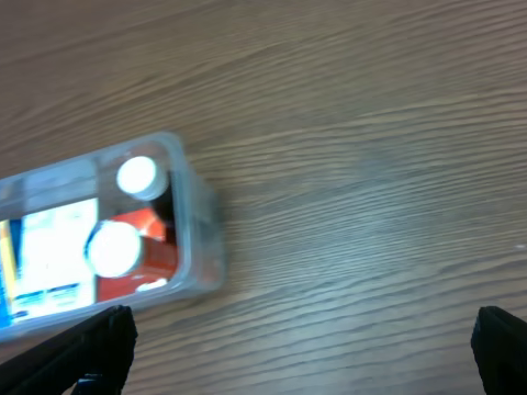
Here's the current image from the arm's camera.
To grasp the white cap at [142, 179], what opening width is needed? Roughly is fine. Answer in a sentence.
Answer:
A gripper closing on the white cap at [142, 179] needs an opening of about 4 cm.
